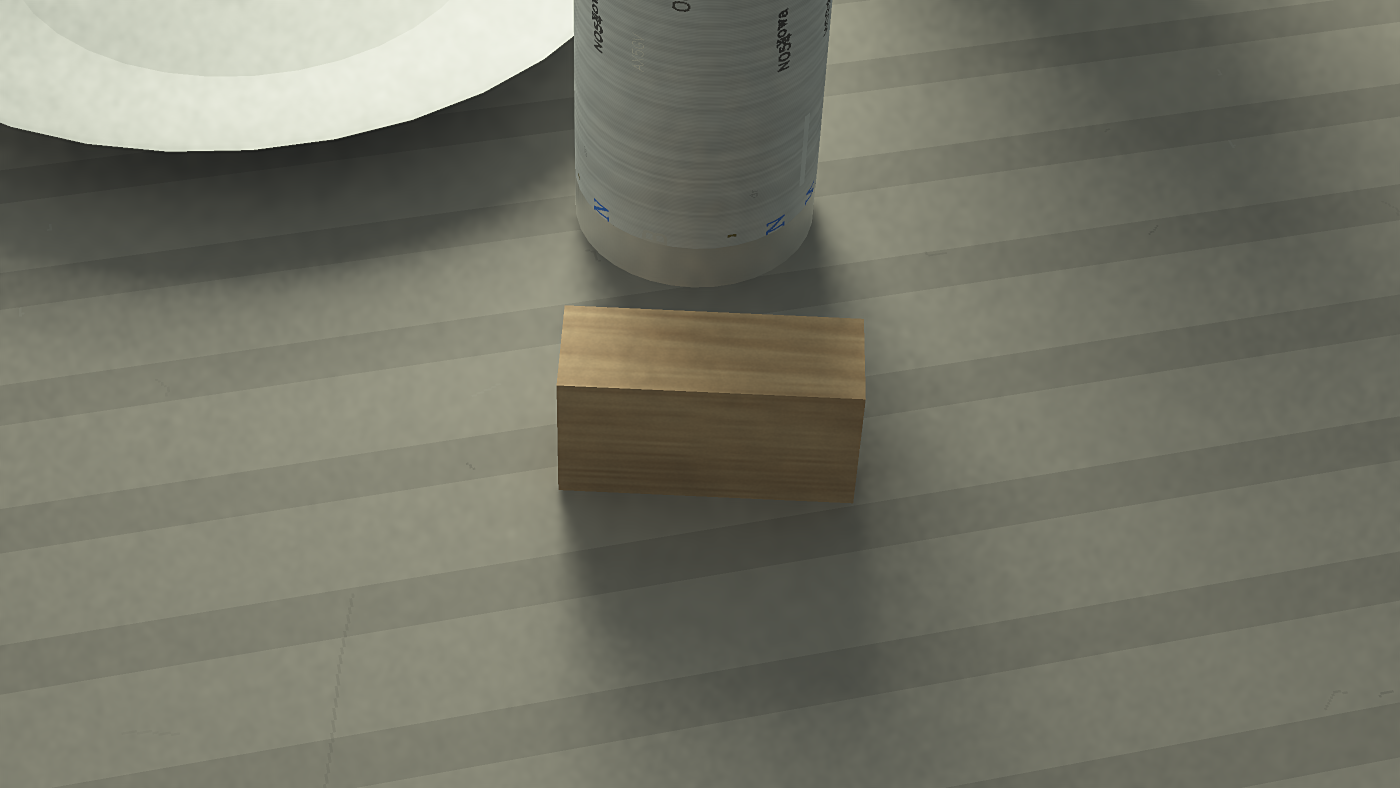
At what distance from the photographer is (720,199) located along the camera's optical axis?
64.4cm

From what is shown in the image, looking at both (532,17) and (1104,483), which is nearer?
(1104,483)

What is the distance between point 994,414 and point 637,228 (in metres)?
0.112

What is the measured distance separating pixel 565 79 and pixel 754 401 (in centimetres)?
18.3

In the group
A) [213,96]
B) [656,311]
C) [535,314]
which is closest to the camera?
[656,311]

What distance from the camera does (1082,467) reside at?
0.624 metres

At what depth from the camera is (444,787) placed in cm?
54.9

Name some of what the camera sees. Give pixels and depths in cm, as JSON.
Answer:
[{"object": "block", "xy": [710, 404], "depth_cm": 58.8}]

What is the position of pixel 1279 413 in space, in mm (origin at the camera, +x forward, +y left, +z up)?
(640, -158, -5)

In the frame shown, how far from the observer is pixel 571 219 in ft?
2.248

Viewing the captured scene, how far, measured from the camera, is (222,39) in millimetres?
731

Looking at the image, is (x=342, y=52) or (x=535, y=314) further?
(x=342, y=52)

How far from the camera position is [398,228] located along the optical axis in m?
0.680

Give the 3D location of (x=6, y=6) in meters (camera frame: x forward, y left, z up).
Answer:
(0.736, 0.217, 0.121)

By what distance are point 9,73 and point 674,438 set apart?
9.80 inches

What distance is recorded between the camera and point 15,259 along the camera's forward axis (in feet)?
2.185

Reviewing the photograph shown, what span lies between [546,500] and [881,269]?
129 millimetres

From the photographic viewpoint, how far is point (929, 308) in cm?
66.4
